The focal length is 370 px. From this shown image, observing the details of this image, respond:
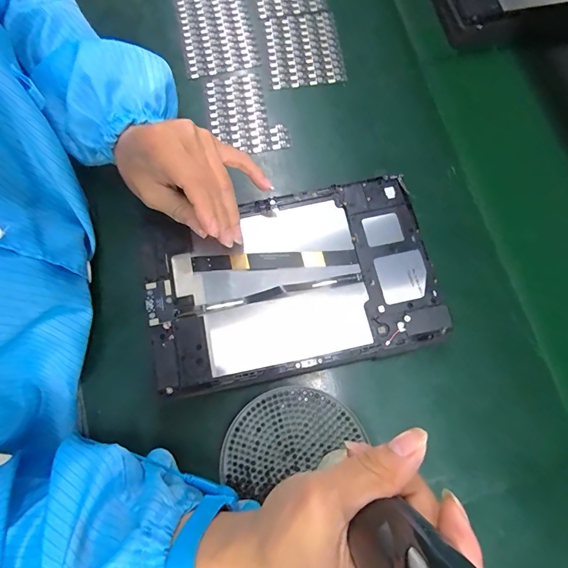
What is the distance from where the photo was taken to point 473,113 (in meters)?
0.386

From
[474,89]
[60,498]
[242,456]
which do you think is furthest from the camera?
[474,89]

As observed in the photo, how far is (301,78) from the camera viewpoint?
40.0cm

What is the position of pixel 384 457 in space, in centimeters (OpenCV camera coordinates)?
(4.6, 8.0, 16.9)

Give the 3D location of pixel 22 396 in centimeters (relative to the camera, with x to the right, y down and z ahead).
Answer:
(-20.5, 8.8, 28.9)

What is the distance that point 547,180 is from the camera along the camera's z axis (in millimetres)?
355

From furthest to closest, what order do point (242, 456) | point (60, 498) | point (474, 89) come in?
point (474, 89), point (242, 456), point (60, 498)

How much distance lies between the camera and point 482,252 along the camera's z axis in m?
0.346

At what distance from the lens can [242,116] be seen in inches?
15.20

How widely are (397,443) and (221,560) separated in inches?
4.27

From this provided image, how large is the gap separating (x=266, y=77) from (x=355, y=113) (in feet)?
0.341

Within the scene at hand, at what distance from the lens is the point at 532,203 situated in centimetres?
35.2

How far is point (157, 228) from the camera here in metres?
0.324

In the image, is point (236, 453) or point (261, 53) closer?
point (236, 453)

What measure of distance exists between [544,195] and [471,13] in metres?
0.212

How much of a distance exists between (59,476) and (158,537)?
0.086m

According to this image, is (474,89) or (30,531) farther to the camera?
(474,89)

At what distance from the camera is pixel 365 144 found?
38.2 centimetres

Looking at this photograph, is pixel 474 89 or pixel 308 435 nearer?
pixel 308 435

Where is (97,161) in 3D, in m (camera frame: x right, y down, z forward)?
(-0.172, -0.113, 0.339)

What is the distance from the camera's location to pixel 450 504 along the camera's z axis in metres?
0.156

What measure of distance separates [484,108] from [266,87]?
0.232 m

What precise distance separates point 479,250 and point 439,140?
0.125 m
